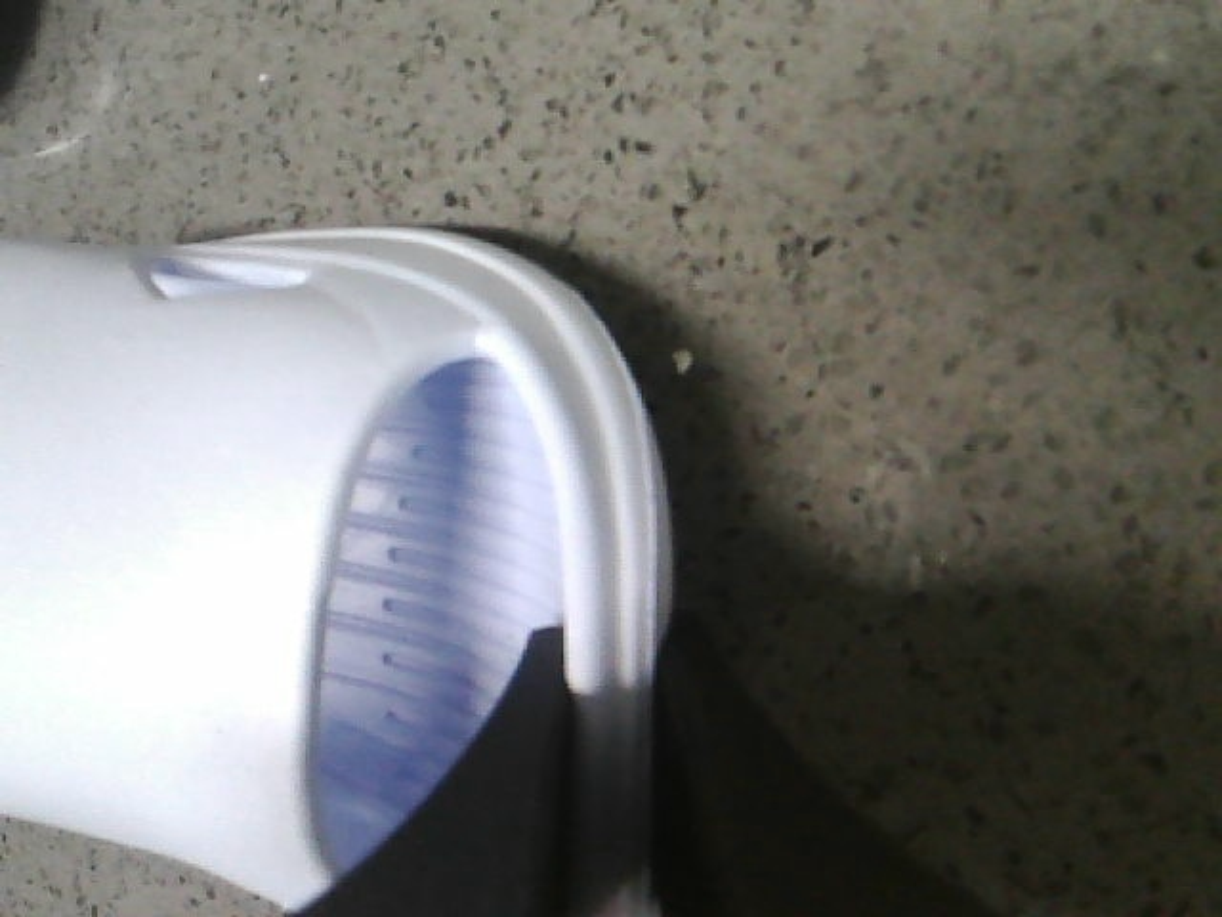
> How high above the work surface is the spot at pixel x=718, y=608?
About 0 mm
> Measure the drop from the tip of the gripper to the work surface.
About 25 mm
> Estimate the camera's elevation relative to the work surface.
About 129 mm
